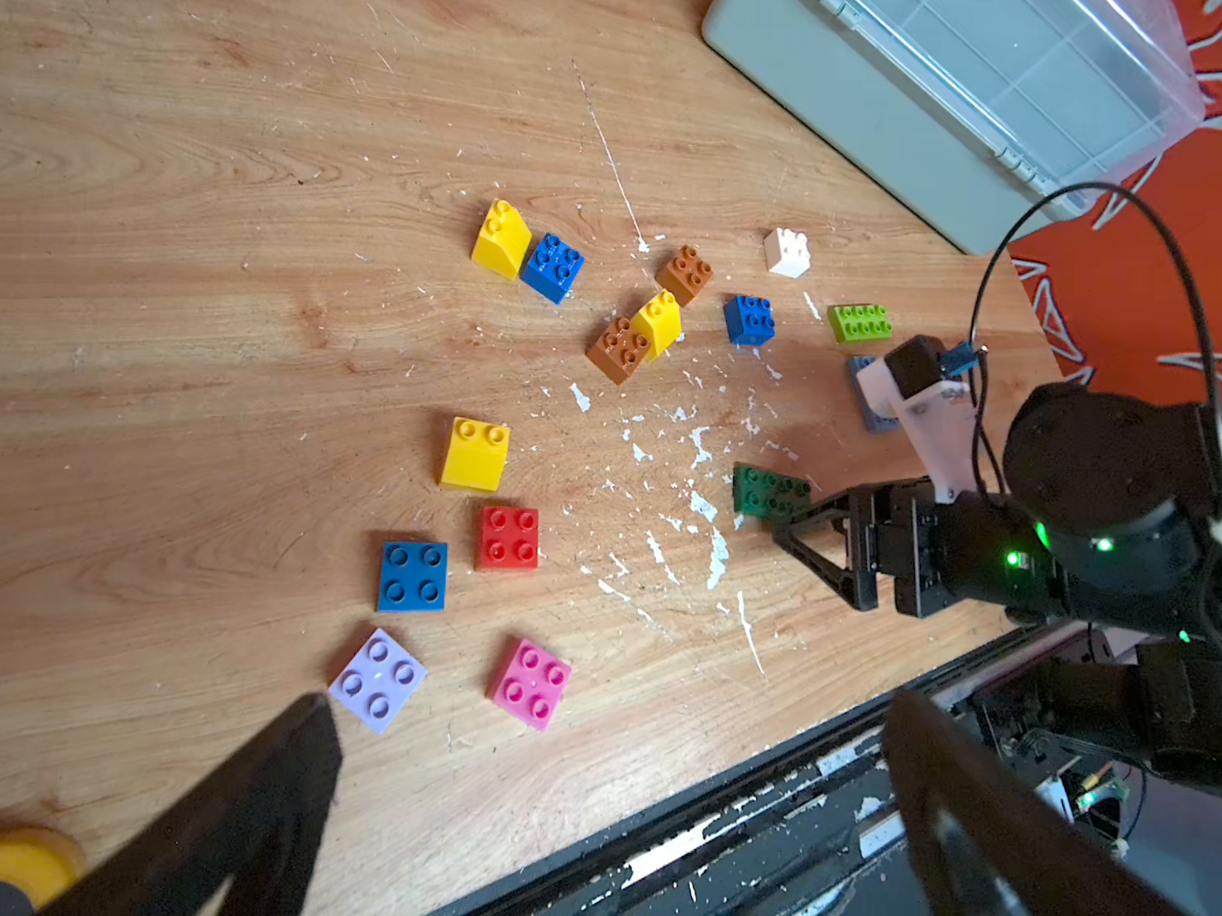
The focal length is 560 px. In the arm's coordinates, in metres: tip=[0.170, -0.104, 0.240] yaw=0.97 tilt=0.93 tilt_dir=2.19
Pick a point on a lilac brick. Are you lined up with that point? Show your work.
Lilac brick: pixel (374, 686)
Spot straight below the gripper: (429, 673)
Gap right in the image ≈ -0.025 m
Gap up in the image ≈ -0.005 m
Image right, in the arm's axes = (cos(yaw), sin(yaw)) = (cos(0.97), sin(0.97)) = (0.565, 0.825)
Image up, in the arm's axes = (-sin(yaw), cos(yaw)) = (-0.825, 0.565)
Move = gap right × image right + gap up × image up = -0.025 × (0.565, 0.825) + (-0.005) × (-0.825, 0.565) = (-0.010, -0.023) m
Target = tip + move = (0.170, -0.104) + (-0.010, -0.023) = (0.160, -0.127) m
Length of the move = √((-0.010)² + (-0.023)²) = 0.025 m
Lined up (within 0.02 m)? 0.025 ≥ 0.02, so no
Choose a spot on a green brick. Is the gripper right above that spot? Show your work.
Green brick: pixel (776, 496)
Spot straight below the gripper: (429, 673)
Gap right in the image ≈ 0.237 m
Gap up in the image ≈ 0.105 m
Image right, in the arm's axes = (cos(yaw), sin(yaw)) = (cos(0.97), sin(0.97)) = (0.565, 0.825)
Image up, in the arm's axes = (-sin(yaw), cos(yaw)) = (-0.825, 0.565)
Move = gap right × image right + gap up × image up = 0.237 × (0.565, 0.825) + 0.105 × (-0.825, 0.565) = (0.047, 0.255) m
Target = tip + move = (0.170, -0.104) + (0.047, 0.255) = (0.217, 0.151) m
Length of the move = √(0.047² + 0.255²) = 0.259 m
Lined up (within 0.02 m)? 0.259 ≥ 0.02, so no
